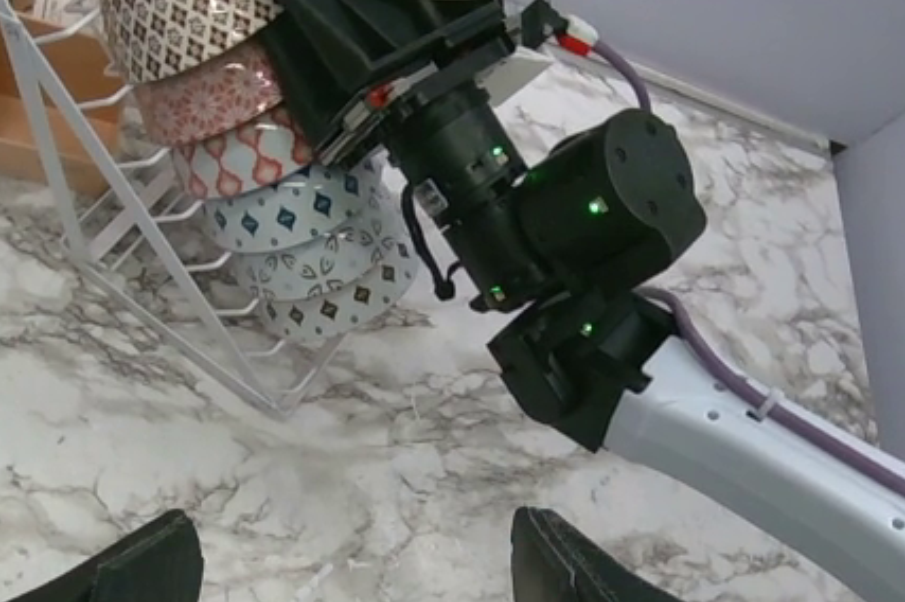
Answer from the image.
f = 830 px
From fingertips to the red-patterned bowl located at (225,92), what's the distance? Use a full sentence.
The gap from the gripper tips to the red-patterned bowl located at (225,92) is around 33.8 centimetres.
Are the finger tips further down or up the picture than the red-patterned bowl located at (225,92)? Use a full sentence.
The finger tips are further down in the picture.
